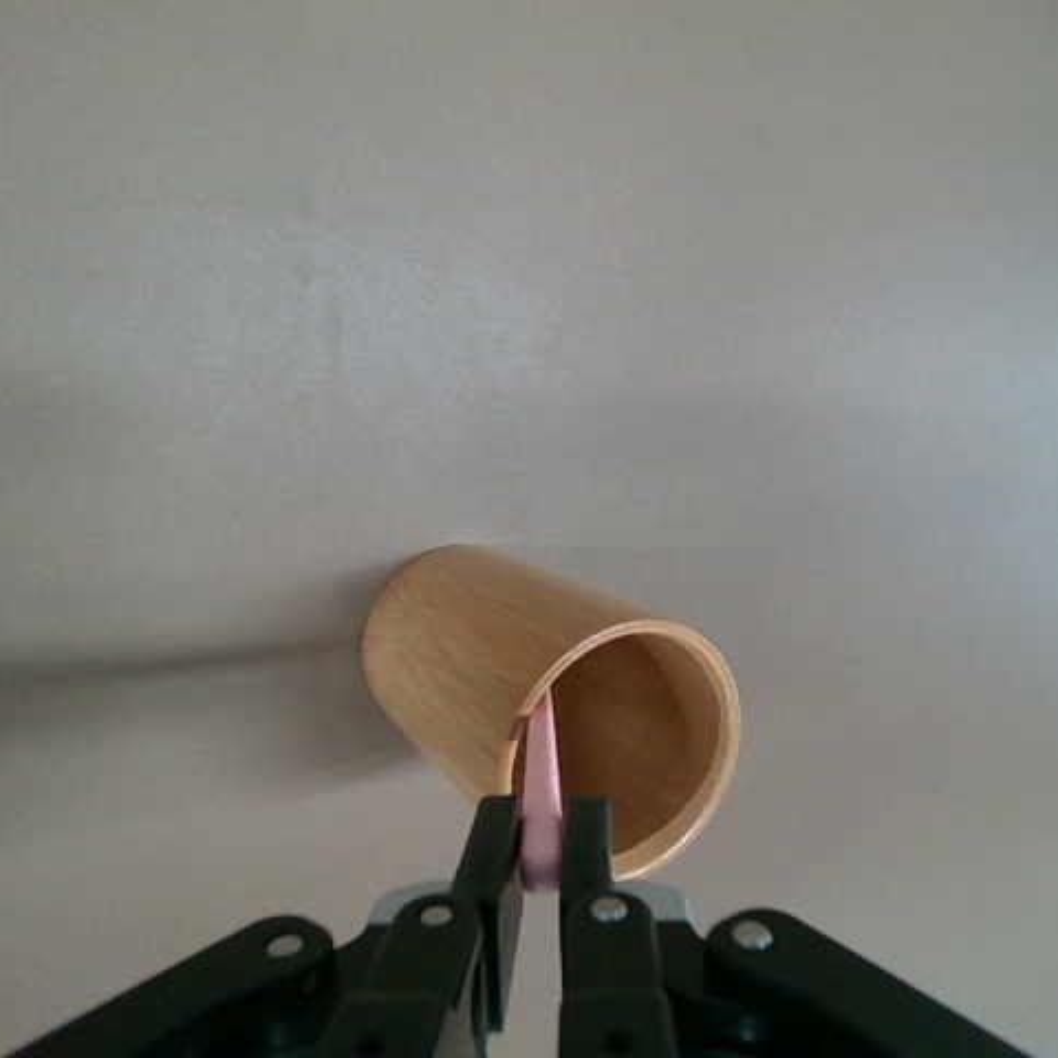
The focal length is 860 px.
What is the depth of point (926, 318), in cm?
44.9
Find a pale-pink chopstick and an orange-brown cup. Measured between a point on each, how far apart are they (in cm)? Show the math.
Pale-pink chopstick: pixel (547, 776), depth ≈ 17.8 cm
Orange-brown cup: pixel (477, 649), depth ≈ 25.7 cm
Difference across the image ≈ 3.1 cm
Depth difference = 25.7 - 17.8 = 7.9 cm
Straight-line distance = √(difference across the image² + depth difference²) = √(3.1² + 7.9²) = 8.5 cm
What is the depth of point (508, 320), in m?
0.332
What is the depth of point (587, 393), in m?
0.355
